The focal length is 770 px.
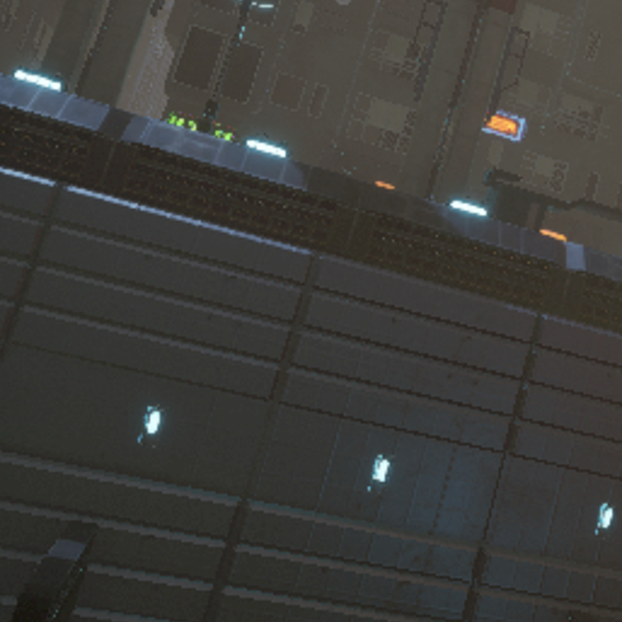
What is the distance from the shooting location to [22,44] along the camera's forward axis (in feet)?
111

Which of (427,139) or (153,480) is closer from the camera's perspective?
(153,480)

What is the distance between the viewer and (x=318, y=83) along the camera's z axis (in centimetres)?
3014

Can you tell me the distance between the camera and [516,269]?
2025 centimetres

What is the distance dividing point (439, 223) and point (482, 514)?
746 centimetres

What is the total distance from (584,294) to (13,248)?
46.2 feet

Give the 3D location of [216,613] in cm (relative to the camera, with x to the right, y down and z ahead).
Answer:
(-184, 663, 2006)

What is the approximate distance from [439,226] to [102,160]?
835cm

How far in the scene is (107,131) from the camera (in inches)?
778

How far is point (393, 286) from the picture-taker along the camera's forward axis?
771 inches

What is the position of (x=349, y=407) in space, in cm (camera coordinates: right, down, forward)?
(110, 221, 1980)

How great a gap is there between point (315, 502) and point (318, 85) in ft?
54.9

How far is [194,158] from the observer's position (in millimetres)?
19749

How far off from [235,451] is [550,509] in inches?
319

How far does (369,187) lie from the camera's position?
2061cm

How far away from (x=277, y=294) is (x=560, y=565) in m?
10.1

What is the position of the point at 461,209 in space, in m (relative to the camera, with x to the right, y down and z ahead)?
(4.12, -2.80, 20.67)

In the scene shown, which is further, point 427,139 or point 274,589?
point 427,139

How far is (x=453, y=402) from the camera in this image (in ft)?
65.5

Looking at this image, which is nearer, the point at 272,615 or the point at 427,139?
the point at 272,615

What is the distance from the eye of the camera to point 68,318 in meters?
19.4
